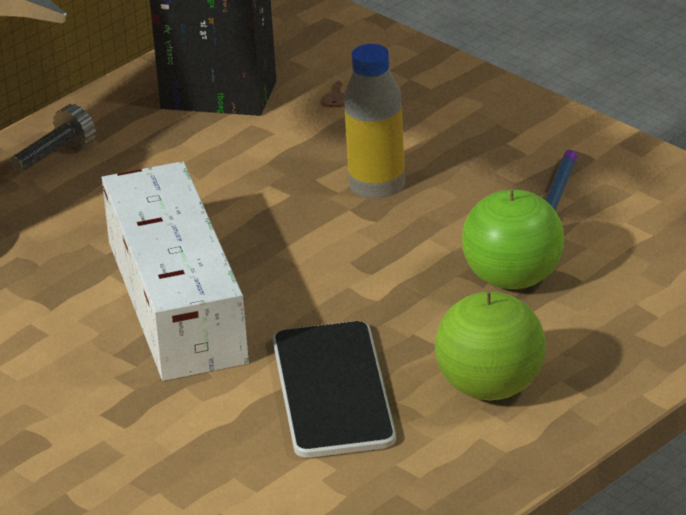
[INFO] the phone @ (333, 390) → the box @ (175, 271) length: 0.16 meters
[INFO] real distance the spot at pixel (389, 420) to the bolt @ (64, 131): 0.48 meters
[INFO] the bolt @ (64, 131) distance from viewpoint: 2.66 meters
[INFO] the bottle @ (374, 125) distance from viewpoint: 2.56 meters
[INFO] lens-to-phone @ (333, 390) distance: 2.37 meters
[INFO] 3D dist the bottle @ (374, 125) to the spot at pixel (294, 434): 0.34 meters
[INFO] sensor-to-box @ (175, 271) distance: 2.41 meters
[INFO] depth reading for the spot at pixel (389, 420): 2.33 meters
